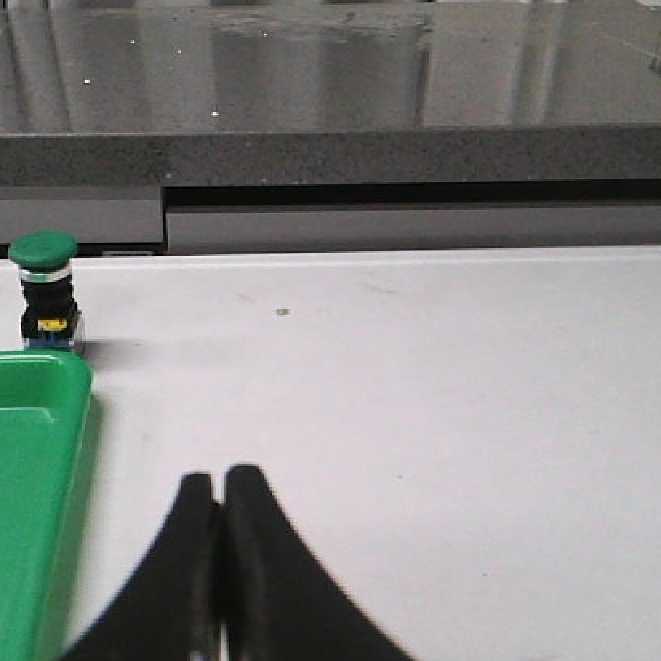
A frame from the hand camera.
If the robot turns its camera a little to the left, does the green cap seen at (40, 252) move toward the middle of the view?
Yes

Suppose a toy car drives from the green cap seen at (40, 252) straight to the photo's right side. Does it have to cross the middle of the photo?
Yes

